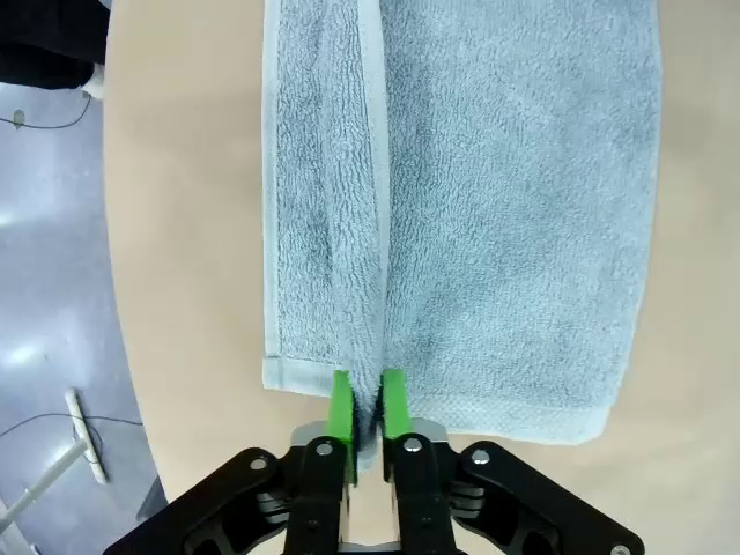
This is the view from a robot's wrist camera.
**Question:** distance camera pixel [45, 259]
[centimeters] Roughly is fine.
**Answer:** The camera is 125 cm from pixel [45, 259].

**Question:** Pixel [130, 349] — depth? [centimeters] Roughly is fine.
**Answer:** The camera is 21 cm from pixel [130, 349].

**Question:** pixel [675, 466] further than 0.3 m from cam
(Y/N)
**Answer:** N.

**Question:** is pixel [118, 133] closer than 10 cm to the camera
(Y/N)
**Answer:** N.

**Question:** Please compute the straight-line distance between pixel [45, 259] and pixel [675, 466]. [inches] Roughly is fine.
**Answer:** About 70 in.

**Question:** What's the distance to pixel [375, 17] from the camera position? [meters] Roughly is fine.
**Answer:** Somewhere near 0.13 m.

